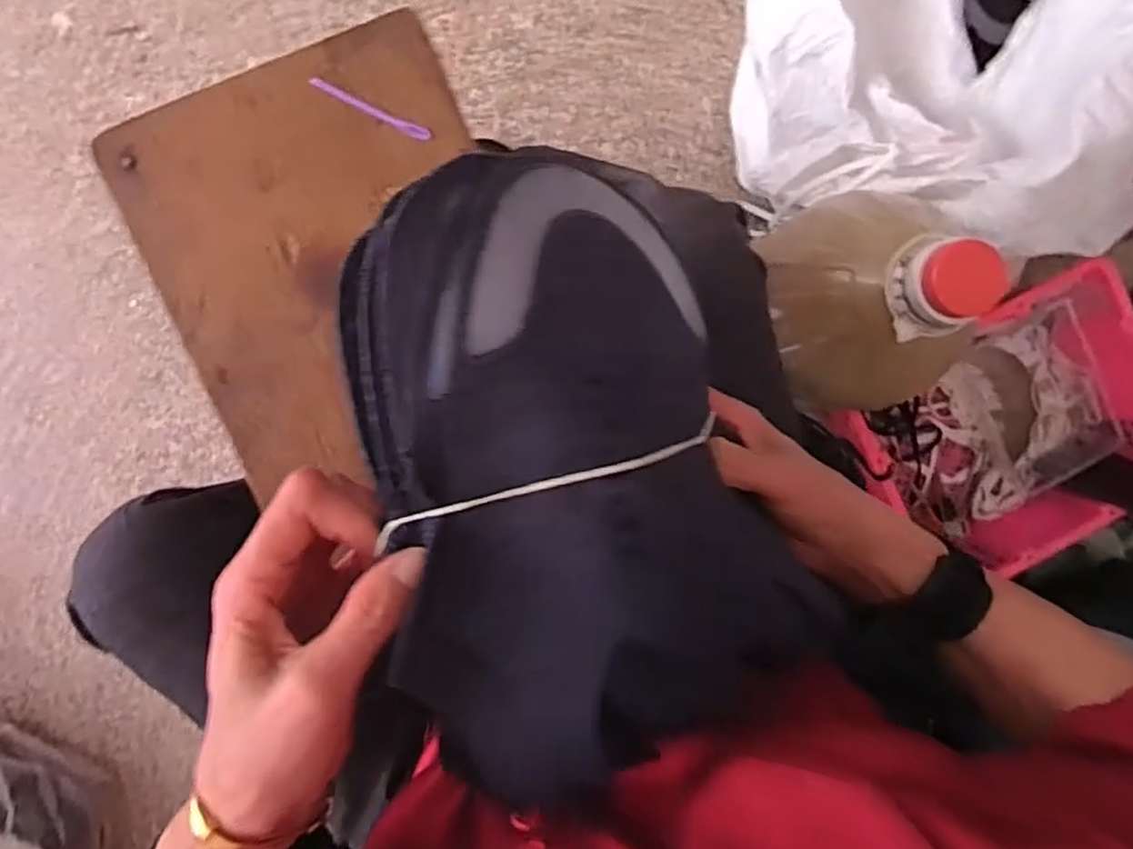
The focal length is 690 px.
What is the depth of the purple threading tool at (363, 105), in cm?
45.5
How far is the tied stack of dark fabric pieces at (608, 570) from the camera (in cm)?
29.7
